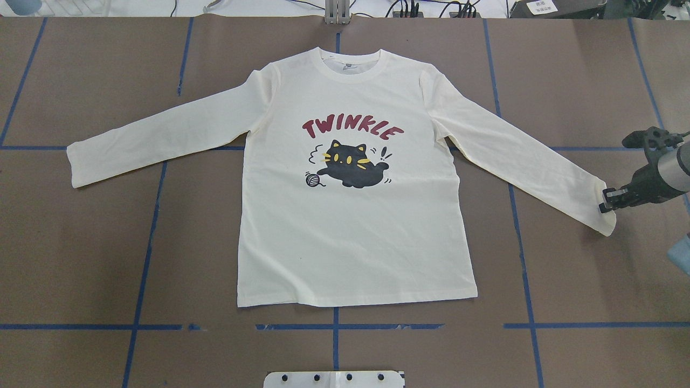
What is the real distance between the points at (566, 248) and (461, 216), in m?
0.23
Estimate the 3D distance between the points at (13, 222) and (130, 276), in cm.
29.7
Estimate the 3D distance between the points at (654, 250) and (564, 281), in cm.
22.4
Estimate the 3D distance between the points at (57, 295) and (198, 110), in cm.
49.8
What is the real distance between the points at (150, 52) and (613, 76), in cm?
121.2
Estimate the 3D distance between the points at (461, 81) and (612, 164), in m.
0.41
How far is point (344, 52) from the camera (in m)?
0.99
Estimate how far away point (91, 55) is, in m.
0.98
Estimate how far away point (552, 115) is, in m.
0.94
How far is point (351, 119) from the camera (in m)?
0.93
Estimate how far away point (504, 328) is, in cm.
75.9
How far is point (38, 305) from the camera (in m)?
0.76
